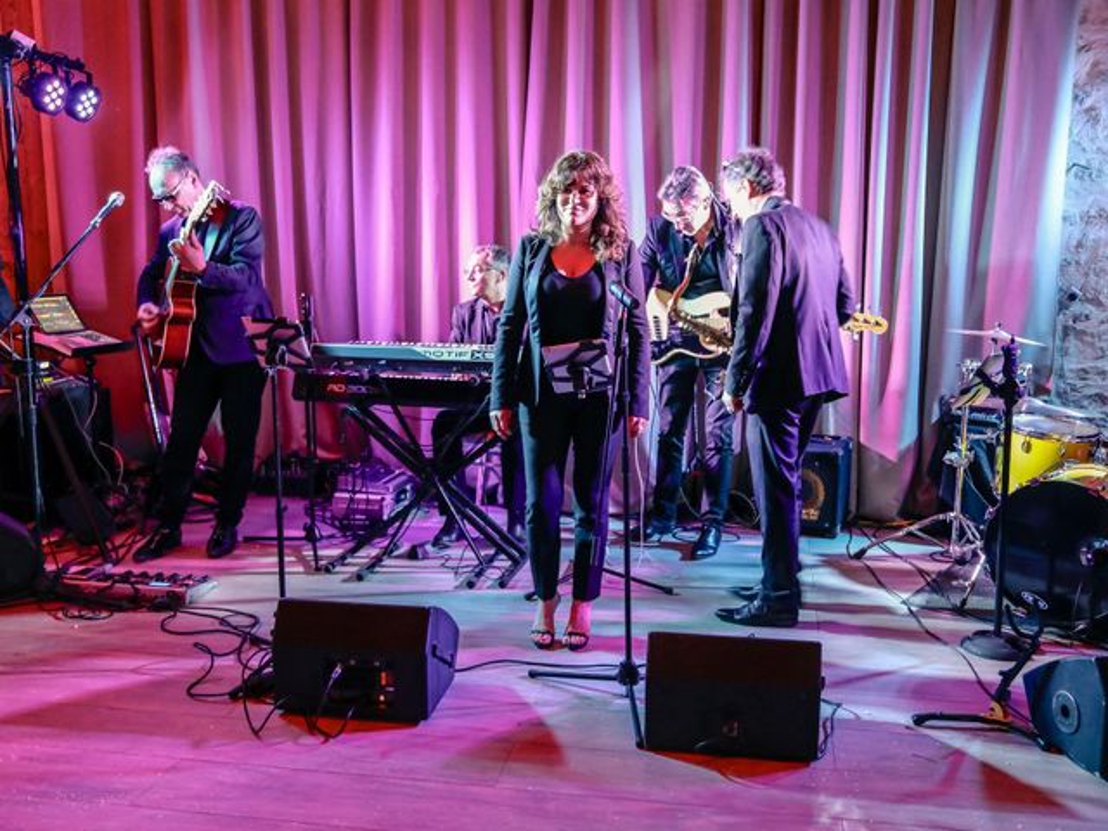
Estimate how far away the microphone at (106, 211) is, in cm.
368.1
